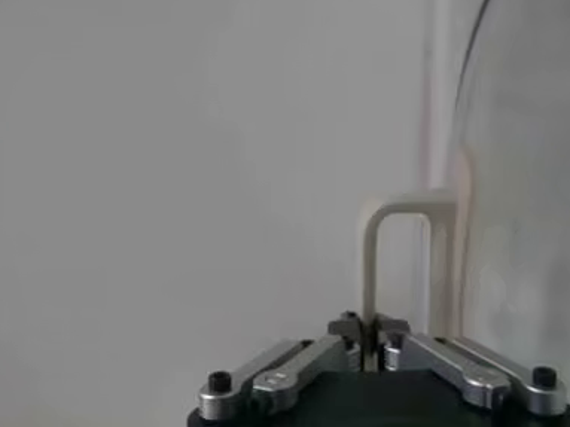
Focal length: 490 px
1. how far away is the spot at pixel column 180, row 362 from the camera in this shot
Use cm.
Around 65.6 cm.
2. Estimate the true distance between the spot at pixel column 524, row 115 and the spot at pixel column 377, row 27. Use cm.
Around 30.7 cm, point to point.
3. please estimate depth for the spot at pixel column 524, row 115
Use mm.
Roughly 275 mm.
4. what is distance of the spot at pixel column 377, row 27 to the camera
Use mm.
540 mm, roughly.
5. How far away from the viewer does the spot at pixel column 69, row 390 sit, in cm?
The spot at pixel column 69, row 390 sits about 68.0 cm away.
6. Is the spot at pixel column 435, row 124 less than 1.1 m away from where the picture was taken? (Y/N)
Y
